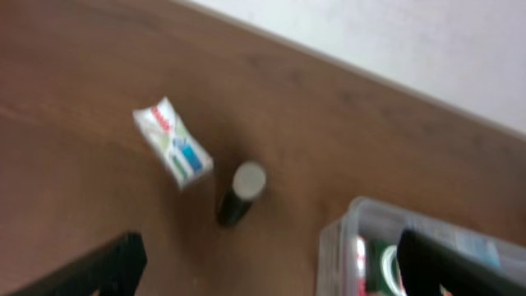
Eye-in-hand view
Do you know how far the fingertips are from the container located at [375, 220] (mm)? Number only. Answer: 288
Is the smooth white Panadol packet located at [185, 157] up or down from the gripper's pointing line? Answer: down
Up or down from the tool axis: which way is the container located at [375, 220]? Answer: down
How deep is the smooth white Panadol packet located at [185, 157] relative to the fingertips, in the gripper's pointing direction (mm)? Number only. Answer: 227
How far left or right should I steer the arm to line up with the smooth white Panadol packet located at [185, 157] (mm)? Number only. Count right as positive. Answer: -100
